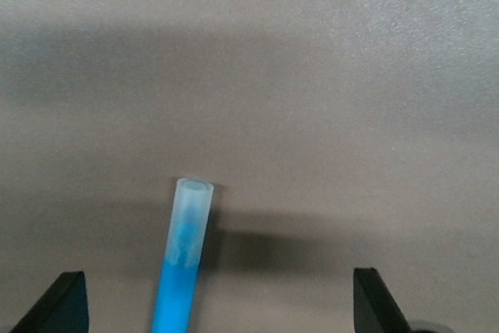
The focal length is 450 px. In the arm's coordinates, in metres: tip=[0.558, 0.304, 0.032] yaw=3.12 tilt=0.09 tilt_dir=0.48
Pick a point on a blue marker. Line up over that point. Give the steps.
Blue marker: at (192, 205)
Spot straight below the gripper: (231, 238)
Error right in the picture ≈ -0.015 m
Error up in the picture ≈ 0.018 m
Picture right, in the arm's axes = (cos(yaw), sin(yaw)) = (cos(3.12), sin(3.12)) = (-1.000, 0.022)
Picture up, in the arm's axes = (-sin(yaw), cos(yaw)) = (-0.022, -1.000)
Move = error right × picture right + error up × picture up = -0.015 × (-1.000, 0.022) + 0.018 × (-0.022, -1.000) = (0.015, -0.018) m
Goal = tip + move = (0.558, 0.304) + (0.015, -0.018) = (0.573, 0.286) m
Length of the move = √(0.015² + (-0.018)²) = 0.023 m
Lined up before moving (within 0.02 m)? 0.023 ≥ 0.02, so no
